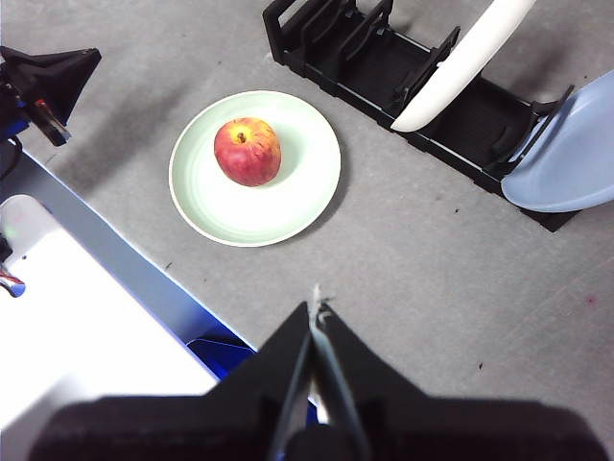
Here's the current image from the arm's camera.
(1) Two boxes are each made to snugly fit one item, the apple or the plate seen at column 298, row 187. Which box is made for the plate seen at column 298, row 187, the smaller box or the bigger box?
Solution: The bigger box.
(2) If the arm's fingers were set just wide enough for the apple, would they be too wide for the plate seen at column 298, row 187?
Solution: No.
